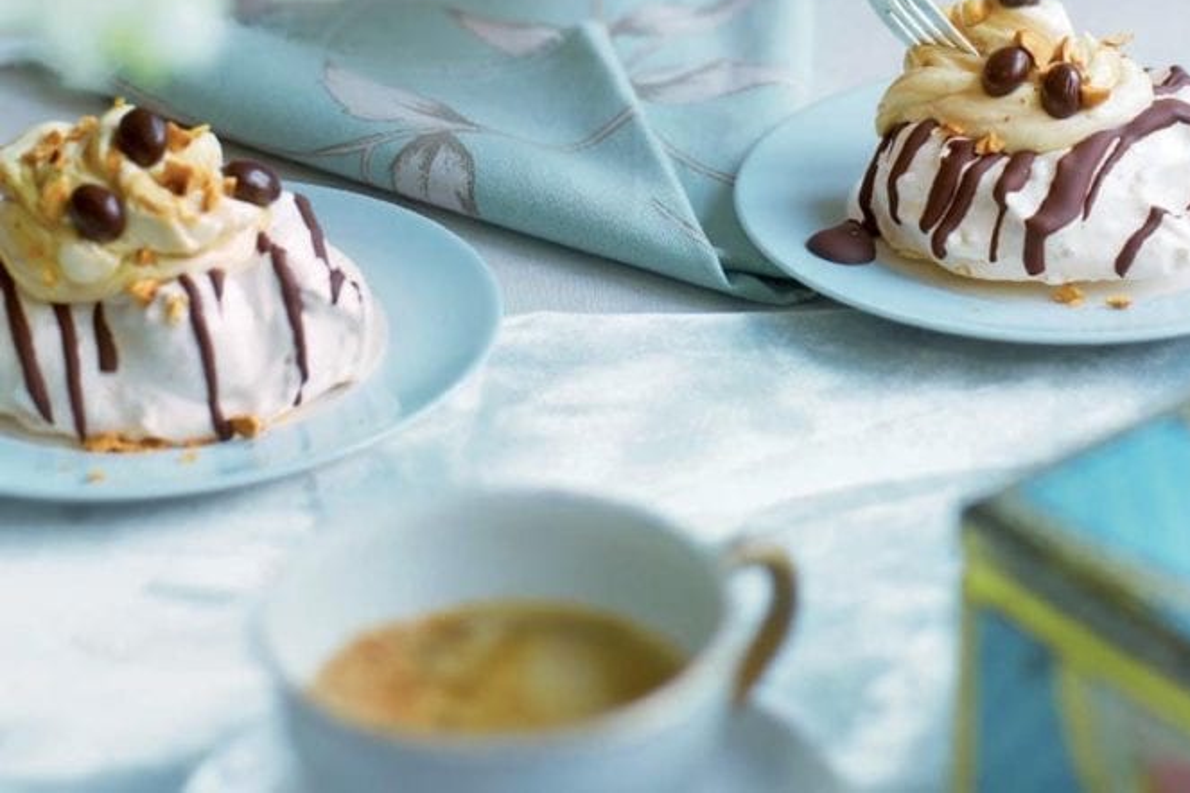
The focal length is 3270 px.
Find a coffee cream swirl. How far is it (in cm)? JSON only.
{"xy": [1020, 106], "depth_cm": 88.1}
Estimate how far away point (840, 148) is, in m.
0.967
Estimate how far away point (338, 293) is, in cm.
83.5
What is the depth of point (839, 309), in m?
0.890
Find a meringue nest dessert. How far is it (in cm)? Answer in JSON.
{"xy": [1047, 155], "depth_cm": 87.6}
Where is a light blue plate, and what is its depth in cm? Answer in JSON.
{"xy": [1027, 311], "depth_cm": 86.3}
